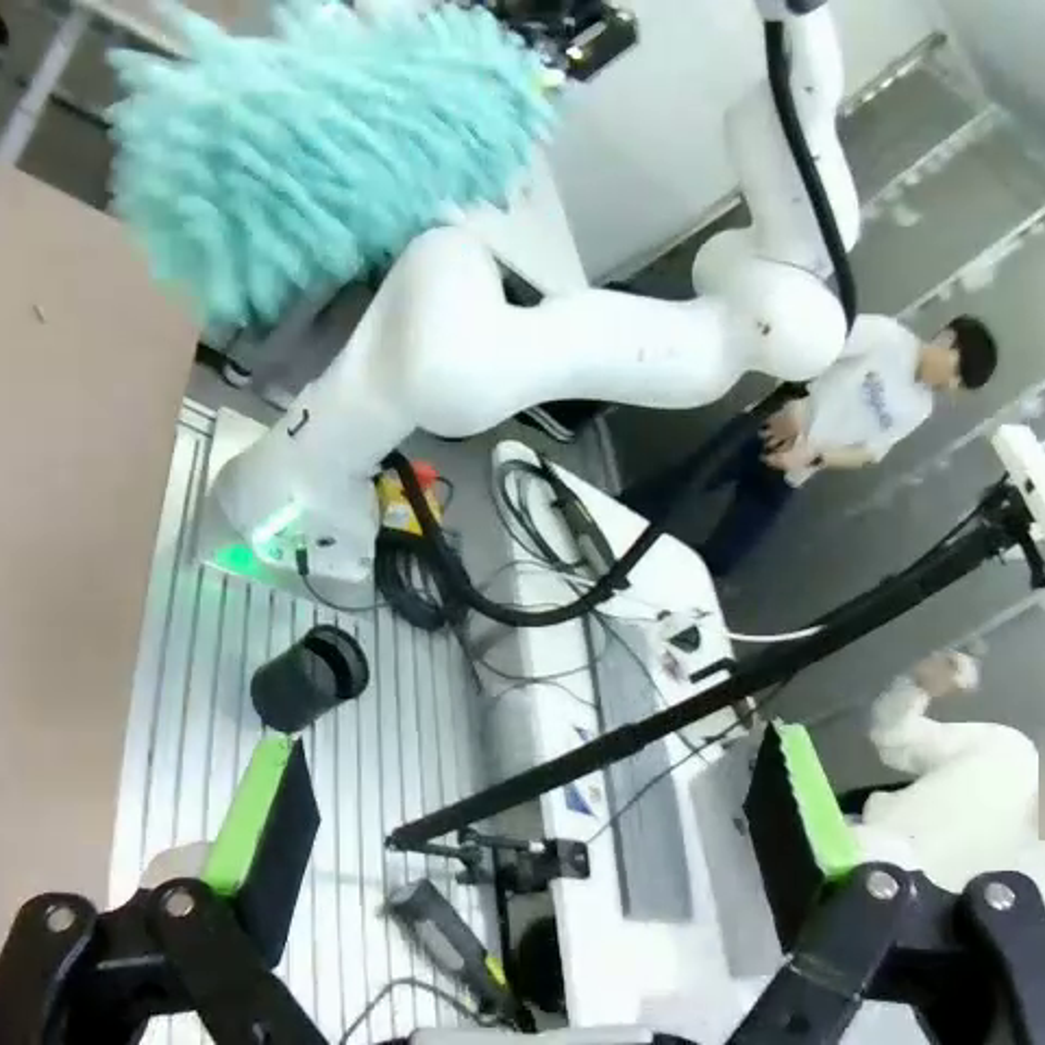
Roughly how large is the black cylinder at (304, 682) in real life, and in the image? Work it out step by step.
True size ≈ 10.6 cm
Endpoints: (259, 713), (358, 646)
Size in the image = √((358 - 259)² + (713 - 646)²) = 120 px
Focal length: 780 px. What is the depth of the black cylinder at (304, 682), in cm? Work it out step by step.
Depth = focal length × true size / size in the image = 780 × 10.6 / 120 = 68.9 cm
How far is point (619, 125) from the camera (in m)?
2.279
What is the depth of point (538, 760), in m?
0.811
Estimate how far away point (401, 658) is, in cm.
84.6
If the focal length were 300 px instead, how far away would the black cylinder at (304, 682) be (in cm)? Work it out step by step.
Depth = focal length × true size / size in the image = 300 × 10.6 / 120 = 26.5 cm
